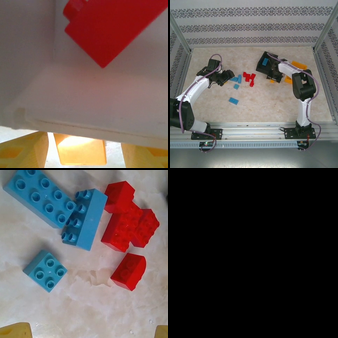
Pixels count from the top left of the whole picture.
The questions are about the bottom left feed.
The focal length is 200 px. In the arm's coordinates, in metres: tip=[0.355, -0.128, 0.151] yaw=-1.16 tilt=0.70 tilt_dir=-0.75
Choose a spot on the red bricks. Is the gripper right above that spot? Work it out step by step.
Red bricks: pixel (127, 226)
Where the gripper would land: (13, 275)
Offset right in the image ≈ 0.141 m
Offset up in the image ≈ 0.049 m
Image right, in the arm's axes = (cos(yaw), sin(yaw)) = (cos(-1.16), sin(-1.16)) = (0.399, -0.917)
Image up, in the arm's axes = (-sin(yaw), cos(yaw)) = (0.917, 0.399)
Move = offset right * image right + offset up * image up = 0.141 * (0.399, -0.917) + 0.049 * (0.917, 0.399) = (0.101, -0.110) m
New position = tip + move = (0.355, -0.128) + (0.101, -0.110) = (0.456, -0.238) m
Length of the move = sqrt(0.101^2 + (-0.110)^2) = 0.149 m
Lined up (within 0.02 m)? 0.149 >= 0.02, so no
